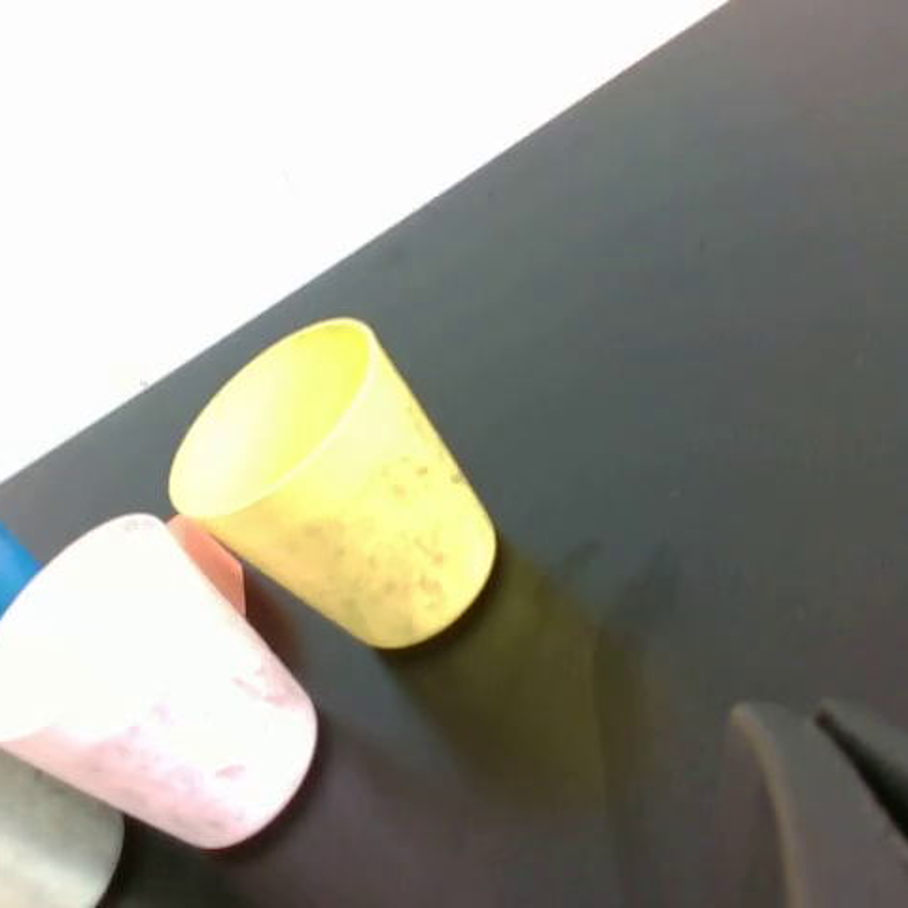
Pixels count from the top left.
Q: Suppose wrapping paper unrolled sideways across the frame reached the pink cup at (122, 680) first and the yellow cup at (311, 464) second. Which edge, left or right, did it start at?
A: left
Q: Ranked by vertical place in the image, with rank 1 nearest the top edge, which of the pink cup at (122, 680) or the yellow cup at (311, 464) has the lower-numbered rank?
A: the yellow cup
Q: If the left and right halves of the photo were swapped, would the yellow cup at (311, 464) end up in the right half?
A: yes
Q: To push the pink cup at (122, 680) out of the shot without it ever being centred, should the camera turn left or right?
A: right
